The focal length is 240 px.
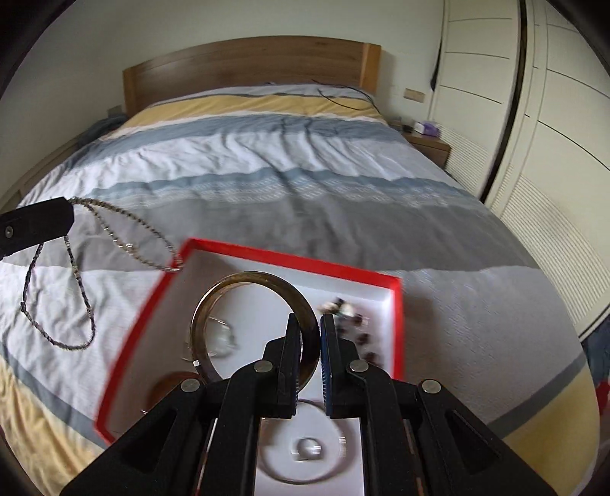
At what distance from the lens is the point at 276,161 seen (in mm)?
447

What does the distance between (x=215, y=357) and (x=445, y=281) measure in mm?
248

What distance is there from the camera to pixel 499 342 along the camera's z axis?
179 mm

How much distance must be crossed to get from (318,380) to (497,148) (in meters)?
1.366

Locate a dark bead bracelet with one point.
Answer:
(357,322)

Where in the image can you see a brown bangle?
(214, 301)

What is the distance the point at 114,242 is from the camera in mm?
256

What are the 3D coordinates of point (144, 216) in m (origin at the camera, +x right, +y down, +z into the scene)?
(-0.265, -0.070, 0.304)

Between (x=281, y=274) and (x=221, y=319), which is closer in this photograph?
(x=221, y=319)

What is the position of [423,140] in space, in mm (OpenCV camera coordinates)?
(709, -750, 1214)

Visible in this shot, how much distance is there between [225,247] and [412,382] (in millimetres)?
203

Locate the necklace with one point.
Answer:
(114, 235)

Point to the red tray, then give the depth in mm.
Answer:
(290, 258), 203 mm

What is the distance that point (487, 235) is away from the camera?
1.026 ft

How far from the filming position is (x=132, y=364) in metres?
0.135

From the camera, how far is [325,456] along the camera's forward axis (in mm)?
125

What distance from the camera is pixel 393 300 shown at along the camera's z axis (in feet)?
0.638

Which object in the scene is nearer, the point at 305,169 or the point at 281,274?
the point at 281,274

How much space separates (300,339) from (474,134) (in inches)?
59.70

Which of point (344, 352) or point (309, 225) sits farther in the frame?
point (309, 225)

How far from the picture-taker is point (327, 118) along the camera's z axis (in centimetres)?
88.5
